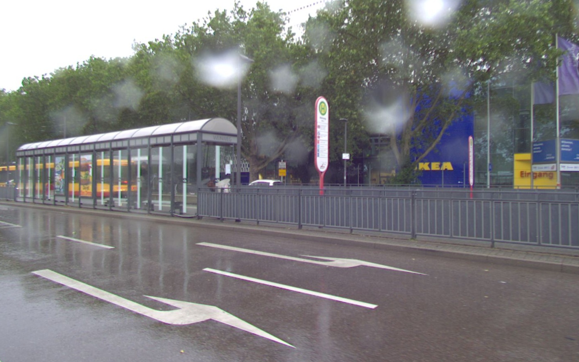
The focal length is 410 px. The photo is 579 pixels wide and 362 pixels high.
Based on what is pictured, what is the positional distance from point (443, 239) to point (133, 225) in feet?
28.8

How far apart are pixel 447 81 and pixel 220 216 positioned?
2586 centimetres

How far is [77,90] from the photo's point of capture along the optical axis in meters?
55.6

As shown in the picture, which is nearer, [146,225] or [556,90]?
[146,225]

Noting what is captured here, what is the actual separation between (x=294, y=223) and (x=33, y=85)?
2403 inches

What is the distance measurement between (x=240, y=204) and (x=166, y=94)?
31.4m

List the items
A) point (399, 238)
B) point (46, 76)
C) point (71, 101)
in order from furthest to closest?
point (46, 76), point (71, 101), point (399, 238)

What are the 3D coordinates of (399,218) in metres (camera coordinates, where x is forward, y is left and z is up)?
(8.25, -2.19, -0.73)

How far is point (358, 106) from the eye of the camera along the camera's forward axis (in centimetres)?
2922

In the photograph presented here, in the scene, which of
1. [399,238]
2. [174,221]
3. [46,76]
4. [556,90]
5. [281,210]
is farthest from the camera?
[46,76]

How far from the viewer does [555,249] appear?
266 inches

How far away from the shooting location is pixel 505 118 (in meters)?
35.2

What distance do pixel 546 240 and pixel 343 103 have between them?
2466 cm

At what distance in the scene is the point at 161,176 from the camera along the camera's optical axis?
543 inches

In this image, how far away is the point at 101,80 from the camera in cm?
5177

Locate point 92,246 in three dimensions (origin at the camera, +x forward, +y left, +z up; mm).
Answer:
(16909, 8196, -2656)

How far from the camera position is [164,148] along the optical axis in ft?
54.4

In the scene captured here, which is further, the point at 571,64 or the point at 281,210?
the point at 571,64

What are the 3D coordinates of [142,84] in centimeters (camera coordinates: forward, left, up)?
(4064, 1479, 945)

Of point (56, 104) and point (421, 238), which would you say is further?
point (56, 104)

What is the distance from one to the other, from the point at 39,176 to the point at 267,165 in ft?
86.3

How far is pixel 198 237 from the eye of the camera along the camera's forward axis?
12.1 meters

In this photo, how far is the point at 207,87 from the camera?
1500 inches
